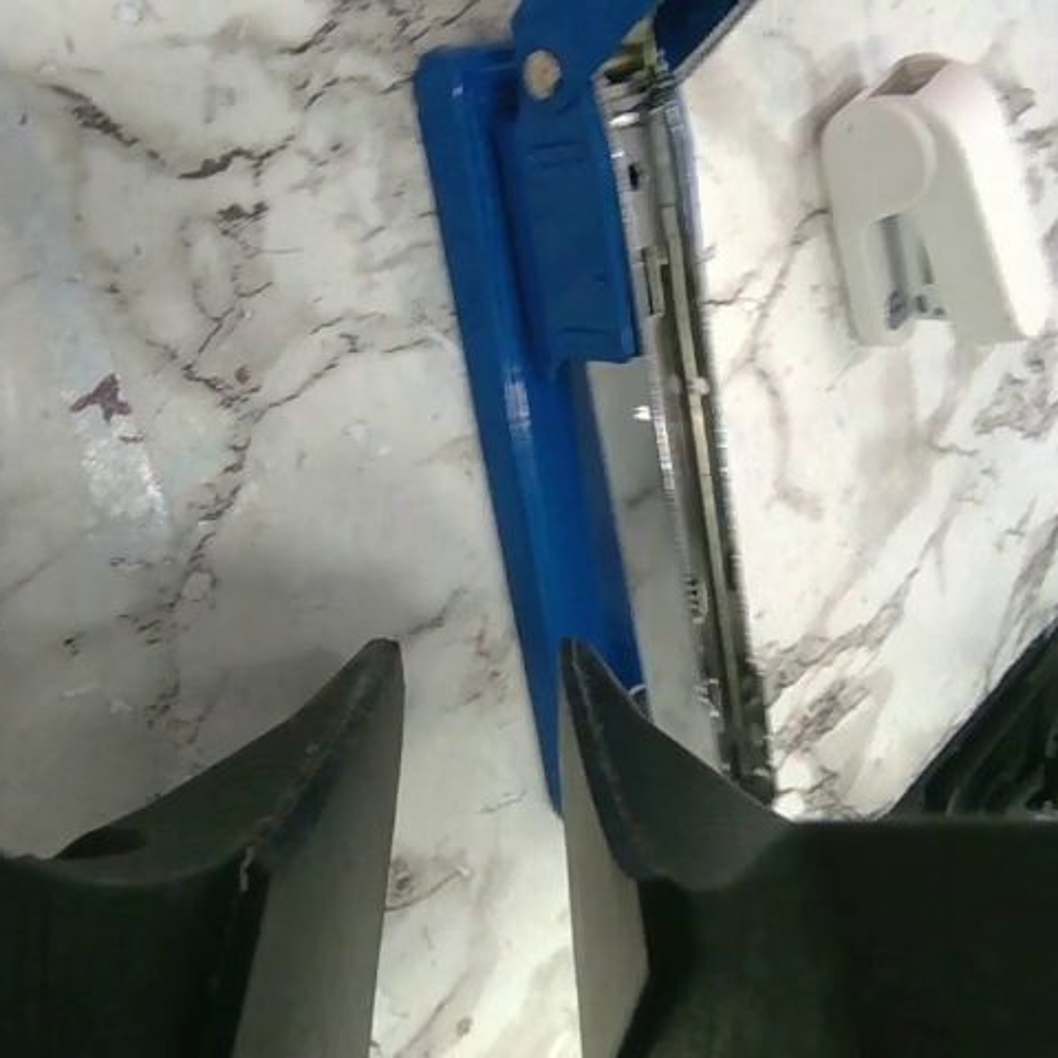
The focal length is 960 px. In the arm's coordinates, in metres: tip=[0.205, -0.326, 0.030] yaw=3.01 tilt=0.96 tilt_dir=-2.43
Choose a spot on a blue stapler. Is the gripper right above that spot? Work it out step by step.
Blue stapler: at (558, 153)
Spot straight below the gripper: (410, 636)
Error right in the image ≈ 0.010 m
Error up in the image ≈ 0.075 m
Image right, in the arm's axes = (cos(yaw), sin(yaw)) = (cos(3.01), sin(3.01)) = (-0.991, 0.131)
Image up, in the arm's axes = (-sin(yaw), cos(yaw)) = (-0.131, -0.991)
Move = error right × image right + error up × image up = 0.010 × (-0.991, 0.131) + 0.075 × (-0.131, -0.991) = (-0.020, -0.073) m
Target = tip + move = (0.205, -0.326) + (-0.020, -0.073) = (0.185, -0.399) m
Distance to move = √((-0.020)² + (-0.073)²) = 0.076 m
Lined up (within 0.02 m)? 0.076 ≥ 0.02, so no
